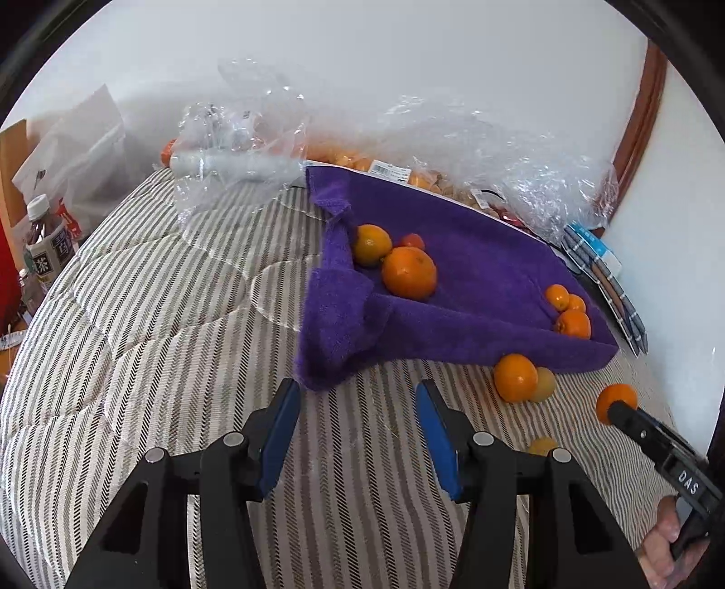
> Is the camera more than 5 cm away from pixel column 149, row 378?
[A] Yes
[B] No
A
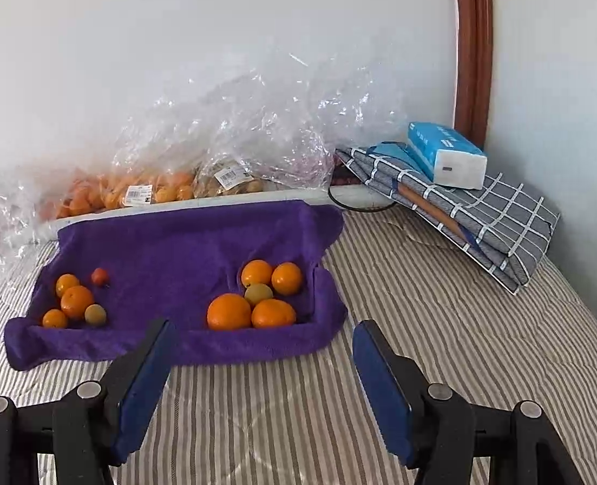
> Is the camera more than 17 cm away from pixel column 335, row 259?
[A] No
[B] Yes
B
